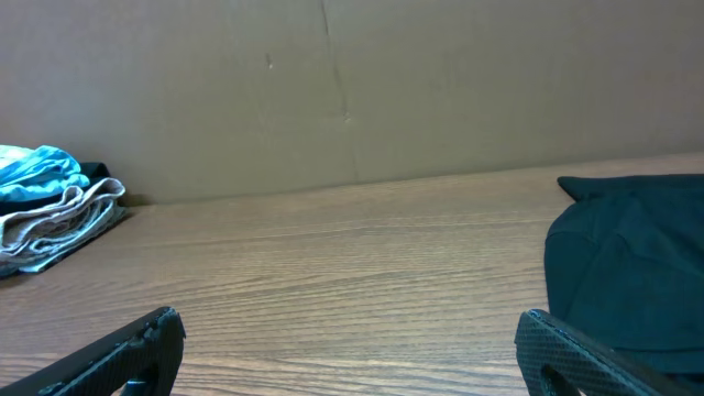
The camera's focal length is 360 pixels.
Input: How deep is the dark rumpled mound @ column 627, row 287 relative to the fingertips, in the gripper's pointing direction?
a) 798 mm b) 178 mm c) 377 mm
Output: b
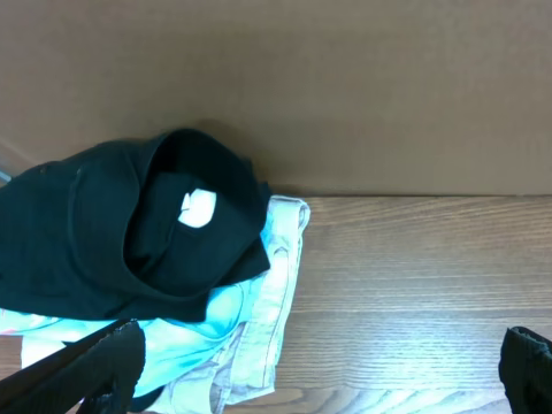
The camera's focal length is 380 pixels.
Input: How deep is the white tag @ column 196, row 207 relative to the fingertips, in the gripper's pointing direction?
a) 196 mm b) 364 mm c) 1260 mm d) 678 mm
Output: a
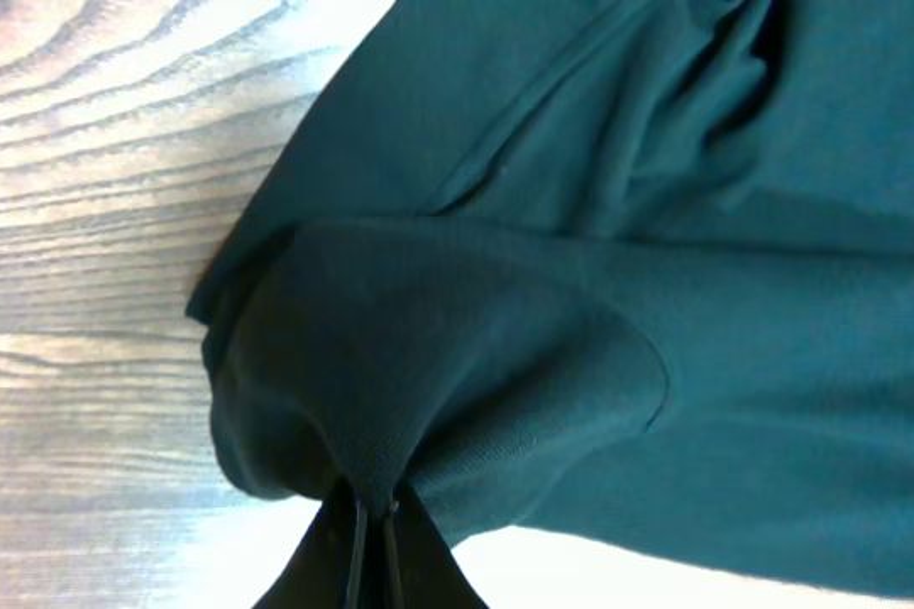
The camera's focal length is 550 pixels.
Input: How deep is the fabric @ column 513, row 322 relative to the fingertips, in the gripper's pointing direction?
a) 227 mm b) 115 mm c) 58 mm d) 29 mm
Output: b
